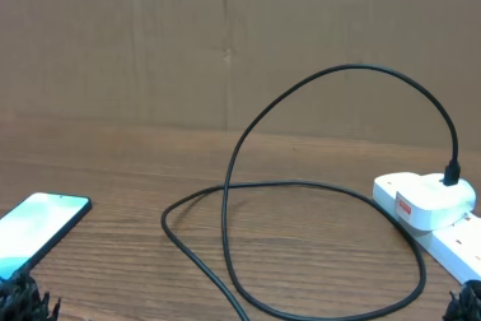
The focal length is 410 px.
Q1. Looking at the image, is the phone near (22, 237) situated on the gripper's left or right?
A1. Left

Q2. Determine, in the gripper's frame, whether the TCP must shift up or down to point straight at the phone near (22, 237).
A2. Down

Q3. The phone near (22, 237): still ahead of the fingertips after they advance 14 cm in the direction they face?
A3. Yes

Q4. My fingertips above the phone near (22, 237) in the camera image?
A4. No

